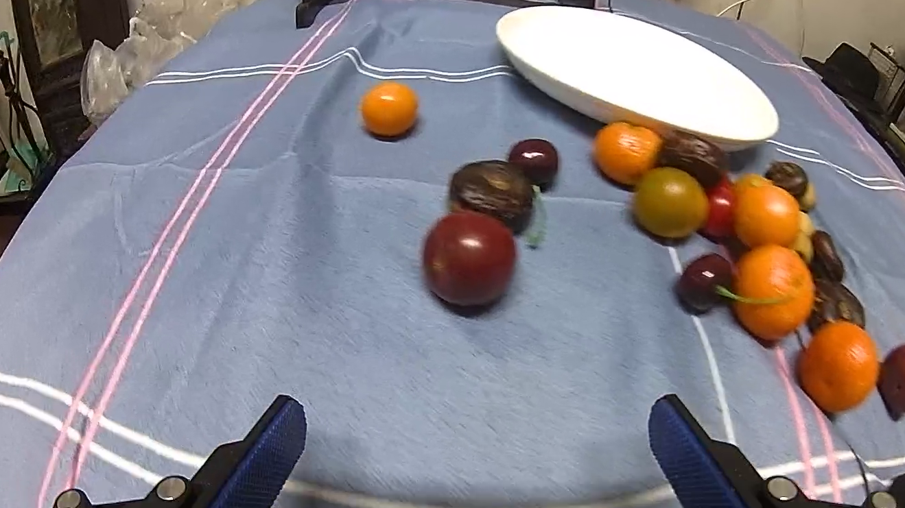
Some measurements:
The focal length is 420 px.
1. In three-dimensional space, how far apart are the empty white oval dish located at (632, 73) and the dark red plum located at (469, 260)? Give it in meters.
Just about 0.300 m.
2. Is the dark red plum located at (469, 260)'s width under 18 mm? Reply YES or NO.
NO
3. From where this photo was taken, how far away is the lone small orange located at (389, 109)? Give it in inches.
Depth: 9.2 in.
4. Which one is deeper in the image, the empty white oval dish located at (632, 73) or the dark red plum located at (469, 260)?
The empty white oval dish, it's more distant.
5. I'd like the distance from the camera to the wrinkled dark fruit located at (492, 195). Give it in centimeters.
Approximately 19.1 cm.
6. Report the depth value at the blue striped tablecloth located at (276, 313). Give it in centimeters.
Roughly 16.2 cm from the viewpoint.
